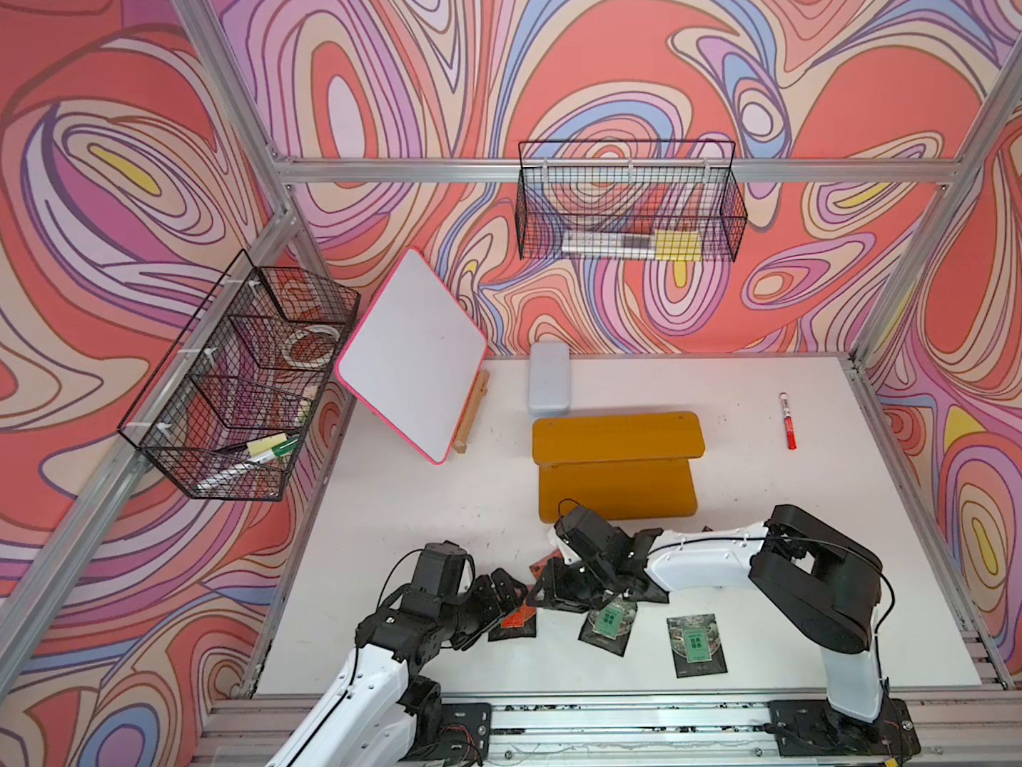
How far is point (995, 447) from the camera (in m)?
0.849
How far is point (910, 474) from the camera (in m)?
1.078
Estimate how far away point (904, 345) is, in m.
1.109
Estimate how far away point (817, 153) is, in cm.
91.5
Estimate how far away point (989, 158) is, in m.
0.870
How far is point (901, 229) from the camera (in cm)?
102.4
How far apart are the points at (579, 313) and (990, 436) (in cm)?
79.6
